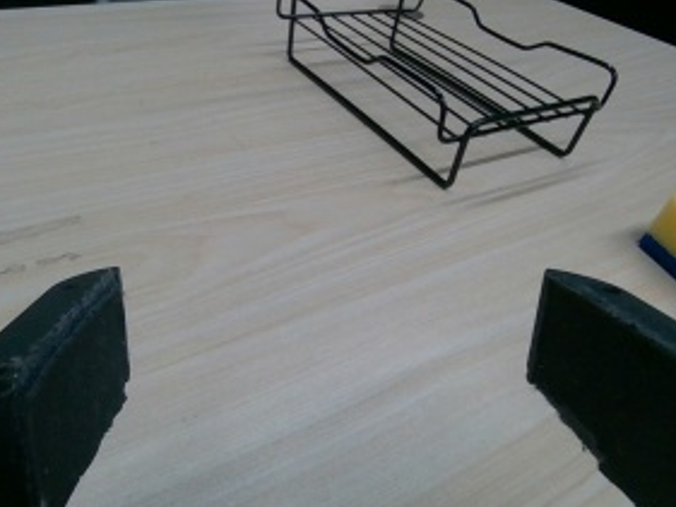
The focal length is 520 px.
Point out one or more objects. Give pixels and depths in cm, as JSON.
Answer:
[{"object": "rack", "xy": [448, 75], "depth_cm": 44.7}]

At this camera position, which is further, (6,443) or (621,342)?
(621,342)

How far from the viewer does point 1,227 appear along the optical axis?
238mm

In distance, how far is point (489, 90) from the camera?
440 millimetres

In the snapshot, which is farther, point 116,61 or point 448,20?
point 448,20

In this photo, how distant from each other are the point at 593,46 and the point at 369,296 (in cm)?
45.6

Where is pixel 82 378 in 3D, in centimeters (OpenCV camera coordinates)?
(-3.8, 1.9, 7.4)

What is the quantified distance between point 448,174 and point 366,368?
16.3cm

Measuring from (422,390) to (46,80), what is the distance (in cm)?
32.8

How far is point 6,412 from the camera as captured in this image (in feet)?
0.191

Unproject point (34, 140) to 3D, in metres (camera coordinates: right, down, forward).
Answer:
(-0.181, -0.068, 0.296)

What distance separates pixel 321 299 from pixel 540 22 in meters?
0.500

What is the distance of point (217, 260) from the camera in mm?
246

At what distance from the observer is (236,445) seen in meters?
0.179

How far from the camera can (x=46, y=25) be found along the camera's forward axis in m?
0.420

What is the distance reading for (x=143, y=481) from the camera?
0.164 m

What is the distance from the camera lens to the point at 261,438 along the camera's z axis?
0.183 metres

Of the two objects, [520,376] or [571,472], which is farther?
[520,376]
